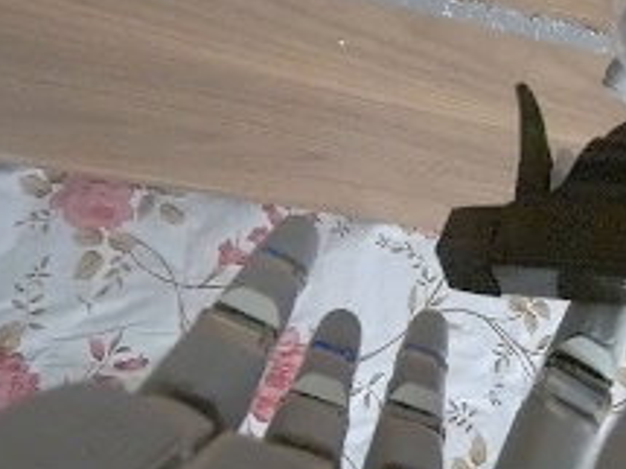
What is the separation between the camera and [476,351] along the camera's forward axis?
589 millimetres

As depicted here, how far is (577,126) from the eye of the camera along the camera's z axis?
45.5cm

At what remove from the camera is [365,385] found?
1.865 ft

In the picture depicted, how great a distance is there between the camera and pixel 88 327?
0.568 metres

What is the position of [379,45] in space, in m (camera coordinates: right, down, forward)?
(0.045, -0.105, 0.413)

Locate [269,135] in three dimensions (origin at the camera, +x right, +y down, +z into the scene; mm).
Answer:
(-26, -65, 513)

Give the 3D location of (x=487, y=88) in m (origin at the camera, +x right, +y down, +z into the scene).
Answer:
(0.119, -0.090, 0.434)

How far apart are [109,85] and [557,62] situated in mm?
293

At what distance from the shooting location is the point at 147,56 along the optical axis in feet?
1.487

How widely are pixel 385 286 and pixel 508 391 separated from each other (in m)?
0.148

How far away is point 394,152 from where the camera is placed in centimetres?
51.4

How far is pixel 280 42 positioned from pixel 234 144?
0.121m

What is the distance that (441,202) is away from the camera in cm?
56.9

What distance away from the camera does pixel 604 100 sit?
42.7 cm

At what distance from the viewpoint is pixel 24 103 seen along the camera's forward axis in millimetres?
514
